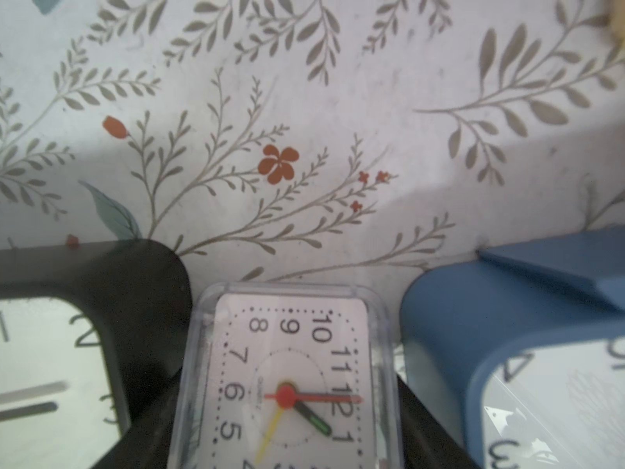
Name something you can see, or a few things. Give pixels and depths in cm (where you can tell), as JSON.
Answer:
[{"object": "small clear-cased alarm clock", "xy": [292, 332]}, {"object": "blue square clock", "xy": [524, 332], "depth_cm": 6.8}, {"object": "black clock", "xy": [16, 365], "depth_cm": 7.7}]

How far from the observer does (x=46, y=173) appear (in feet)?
0.31

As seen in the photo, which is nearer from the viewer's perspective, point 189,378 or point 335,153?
point 189,378

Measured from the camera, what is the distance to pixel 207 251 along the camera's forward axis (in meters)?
0.10

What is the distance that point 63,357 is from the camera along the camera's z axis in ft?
0.25

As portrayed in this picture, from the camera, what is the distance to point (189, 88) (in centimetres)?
9.1

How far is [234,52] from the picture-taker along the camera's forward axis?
0.295 ft

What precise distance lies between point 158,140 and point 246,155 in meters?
0.04

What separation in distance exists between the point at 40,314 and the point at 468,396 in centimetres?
12.5

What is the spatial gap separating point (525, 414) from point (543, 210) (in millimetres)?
63

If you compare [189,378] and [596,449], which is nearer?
[189,378]

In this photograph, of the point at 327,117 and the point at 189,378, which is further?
the point at 327,117

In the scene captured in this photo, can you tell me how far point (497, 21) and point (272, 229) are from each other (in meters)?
0.10

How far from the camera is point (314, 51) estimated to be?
0.298 feet

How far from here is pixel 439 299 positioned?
0.300 ft

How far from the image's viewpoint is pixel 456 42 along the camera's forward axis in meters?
0.09

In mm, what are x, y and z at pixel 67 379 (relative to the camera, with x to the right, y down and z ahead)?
(-80, 44, 78)

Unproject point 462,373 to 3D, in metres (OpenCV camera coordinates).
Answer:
(0.038, 0.033, 0.073)
